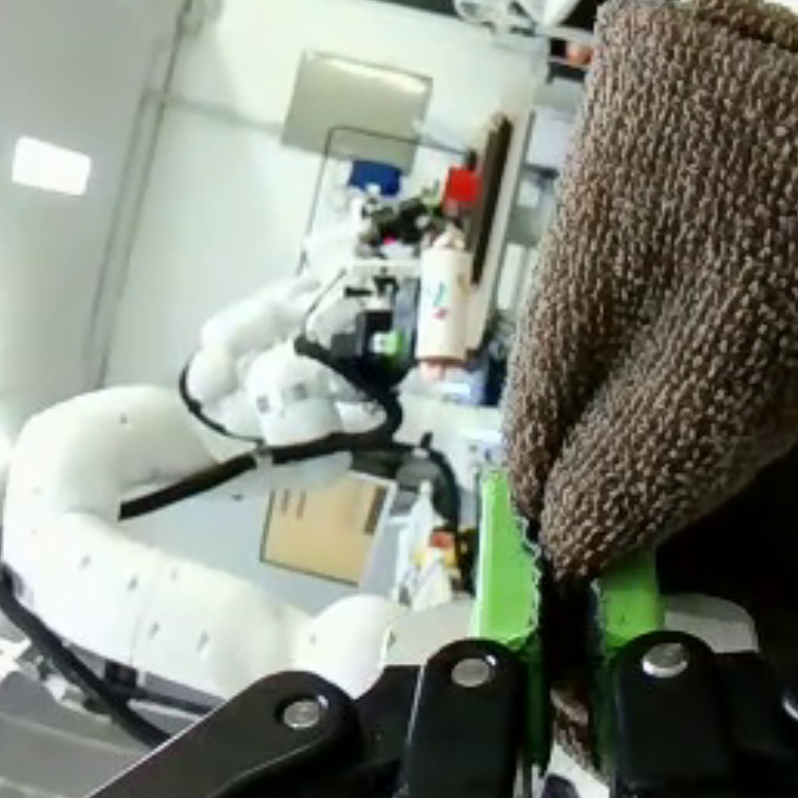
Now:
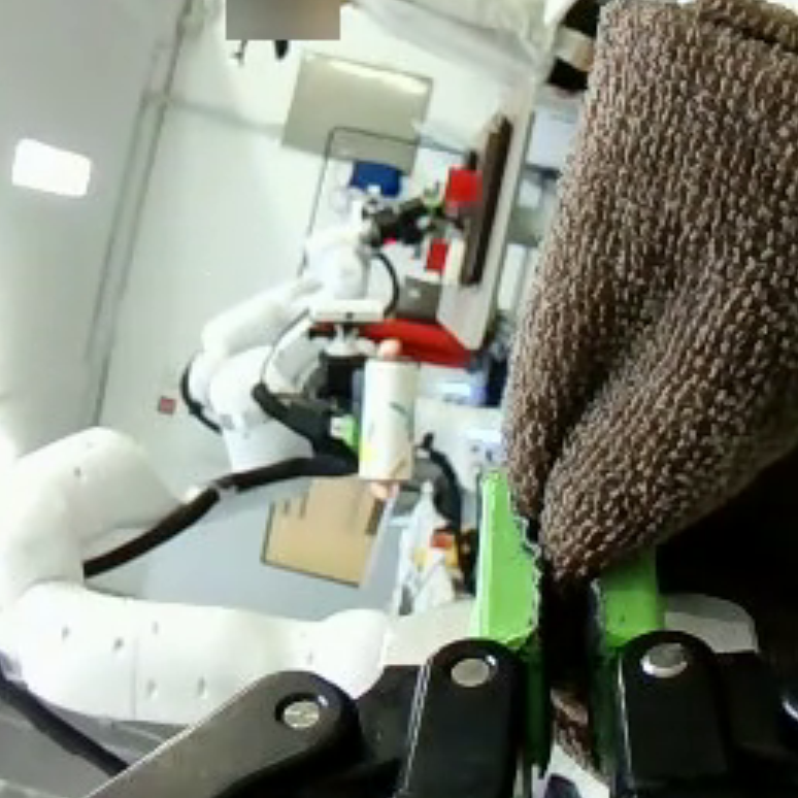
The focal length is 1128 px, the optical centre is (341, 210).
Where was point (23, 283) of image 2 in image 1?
[22, 280]
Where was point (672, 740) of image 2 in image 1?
on the gripper
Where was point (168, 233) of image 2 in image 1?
[167, 231]
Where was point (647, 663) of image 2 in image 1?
on the gripper
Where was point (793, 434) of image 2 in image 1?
on the gripper
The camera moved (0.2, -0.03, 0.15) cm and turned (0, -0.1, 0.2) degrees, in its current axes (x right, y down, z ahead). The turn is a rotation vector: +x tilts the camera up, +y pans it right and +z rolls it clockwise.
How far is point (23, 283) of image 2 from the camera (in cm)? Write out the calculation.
Same point in image 1: (22, 280)
Lens distortion: too large to triangulate
Depth ≈ 460.4 cm
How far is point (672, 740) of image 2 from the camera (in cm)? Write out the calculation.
Same point in image 1: it moves with the camera, so can't triangulate
Depth ≈ 8.8 cm
